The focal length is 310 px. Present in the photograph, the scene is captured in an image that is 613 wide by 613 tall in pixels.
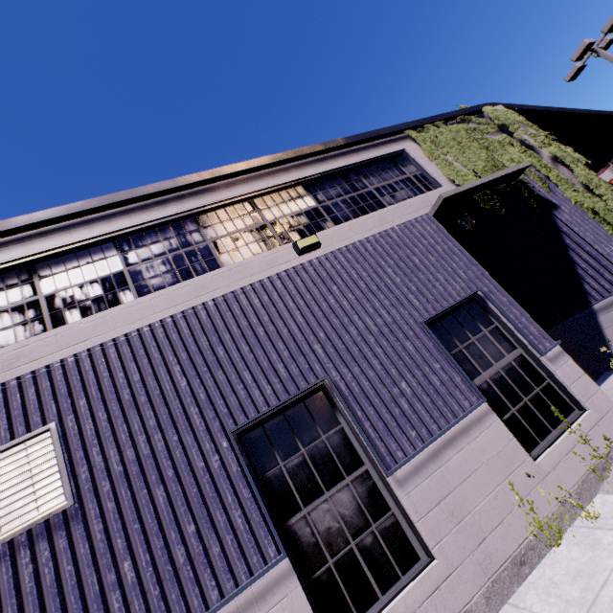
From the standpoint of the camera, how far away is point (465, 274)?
19.5 feet

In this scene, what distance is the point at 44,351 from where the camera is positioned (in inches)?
165

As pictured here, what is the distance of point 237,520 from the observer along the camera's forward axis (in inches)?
141

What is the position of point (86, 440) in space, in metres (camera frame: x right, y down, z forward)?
(-2.70, 1.64, 3.77)

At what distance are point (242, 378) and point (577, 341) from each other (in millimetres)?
8721

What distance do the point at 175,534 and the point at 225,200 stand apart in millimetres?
5375

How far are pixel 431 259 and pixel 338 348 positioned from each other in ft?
9.17

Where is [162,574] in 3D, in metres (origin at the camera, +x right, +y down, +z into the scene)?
(-1.54, 2.85, 3.27)

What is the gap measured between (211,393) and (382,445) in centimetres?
247

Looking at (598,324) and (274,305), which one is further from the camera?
(598,324)

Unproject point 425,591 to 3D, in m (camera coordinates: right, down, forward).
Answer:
(1.36, 3.25, 3.50)

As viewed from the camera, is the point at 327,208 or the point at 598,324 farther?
the point at 598,324

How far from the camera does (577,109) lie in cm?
992

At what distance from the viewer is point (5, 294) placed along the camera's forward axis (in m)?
4.67

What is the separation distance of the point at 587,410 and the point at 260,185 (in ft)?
23.2

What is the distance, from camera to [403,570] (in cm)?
368

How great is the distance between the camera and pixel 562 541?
3.88 m

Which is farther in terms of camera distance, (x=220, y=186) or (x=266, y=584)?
(x=220, y=186)

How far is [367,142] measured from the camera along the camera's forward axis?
768 centimetres

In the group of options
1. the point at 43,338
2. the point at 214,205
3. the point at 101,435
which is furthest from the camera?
the point at 214,205

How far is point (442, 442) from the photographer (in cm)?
433

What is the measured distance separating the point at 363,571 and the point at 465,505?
60.4 inches

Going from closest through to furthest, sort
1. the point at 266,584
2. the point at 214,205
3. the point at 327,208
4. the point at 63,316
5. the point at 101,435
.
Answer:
the point at 266,584 → the point at 101,435 → the point at 63,316 → the point at 214,205 → the point at 327,208
